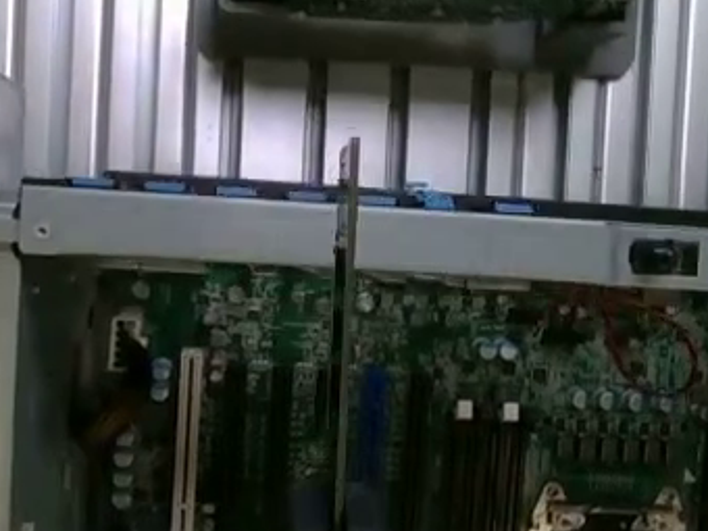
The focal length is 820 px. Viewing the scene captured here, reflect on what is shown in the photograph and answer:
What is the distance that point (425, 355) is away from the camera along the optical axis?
379mm

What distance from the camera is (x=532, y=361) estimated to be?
0.387m

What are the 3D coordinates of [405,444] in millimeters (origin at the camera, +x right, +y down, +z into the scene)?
(22, 81, 374)

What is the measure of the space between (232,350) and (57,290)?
0.119 m

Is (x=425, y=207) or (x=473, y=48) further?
(x=473, y=48)

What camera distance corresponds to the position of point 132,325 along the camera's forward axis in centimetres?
33.9

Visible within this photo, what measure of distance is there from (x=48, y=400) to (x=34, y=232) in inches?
3.04

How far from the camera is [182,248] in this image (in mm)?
210

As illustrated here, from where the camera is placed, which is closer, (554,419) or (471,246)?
(471,246)

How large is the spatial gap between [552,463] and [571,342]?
0.057 m

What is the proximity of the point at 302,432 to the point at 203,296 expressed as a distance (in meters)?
0.076

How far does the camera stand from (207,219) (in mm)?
210

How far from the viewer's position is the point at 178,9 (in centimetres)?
37.3

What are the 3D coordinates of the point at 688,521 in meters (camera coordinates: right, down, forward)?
(0.157, 0.121, 0.403)

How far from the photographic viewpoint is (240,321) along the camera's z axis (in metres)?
0.364

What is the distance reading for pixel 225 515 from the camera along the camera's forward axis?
1.192 feet

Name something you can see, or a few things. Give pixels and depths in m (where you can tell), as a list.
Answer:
- green motherboard [536, 390]: 0.388 m
- ram [346, 348]

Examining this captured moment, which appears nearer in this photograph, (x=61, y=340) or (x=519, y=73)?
(x=61, y=340)
